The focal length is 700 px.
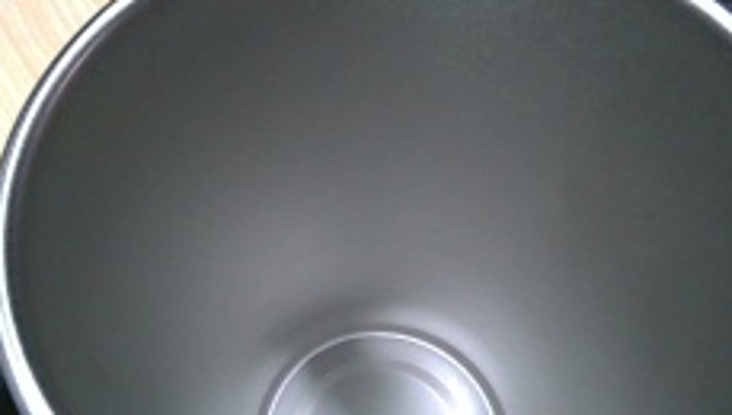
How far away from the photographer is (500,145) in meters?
0.094

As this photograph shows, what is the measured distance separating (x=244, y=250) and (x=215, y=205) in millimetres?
12

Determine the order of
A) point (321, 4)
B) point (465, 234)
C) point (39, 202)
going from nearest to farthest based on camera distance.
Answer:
1. point (39, 202)
2. point (321, 4)
3. point (465, 234)

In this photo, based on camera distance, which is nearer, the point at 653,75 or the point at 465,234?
the point at 653,75

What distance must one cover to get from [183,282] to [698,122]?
0.211ft

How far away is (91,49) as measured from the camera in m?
0.068

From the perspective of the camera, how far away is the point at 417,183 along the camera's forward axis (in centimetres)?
10.7

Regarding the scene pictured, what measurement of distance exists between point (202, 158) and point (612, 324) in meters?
0.057

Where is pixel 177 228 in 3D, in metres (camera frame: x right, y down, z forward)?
(-0.025, 0.003, 0.089)

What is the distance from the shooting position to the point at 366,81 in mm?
92

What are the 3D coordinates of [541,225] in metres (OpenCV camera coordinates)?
(0.024, 0.002, 0.098)

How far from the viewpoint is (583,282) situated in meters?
0.095

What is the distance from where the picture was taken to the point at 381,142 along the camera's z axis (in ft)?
0.326

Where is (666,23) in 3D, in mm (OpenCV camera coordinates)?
(30, -18, 72)

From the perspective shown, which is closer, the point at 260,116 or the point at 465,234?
the point at 260,116

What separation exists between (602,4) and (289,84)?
38 mm

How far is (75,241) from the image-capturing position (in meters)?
0.068

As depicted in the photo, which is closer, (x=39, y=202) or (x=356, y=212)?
(x=39, y=202)

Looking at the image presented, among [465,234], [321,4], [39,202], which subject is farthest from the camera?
[465,234]

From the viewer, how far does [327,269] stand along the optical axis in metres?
0.123

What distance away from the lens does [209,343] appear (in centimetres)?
10.0

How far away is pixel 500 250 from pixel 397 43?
0.039 meters
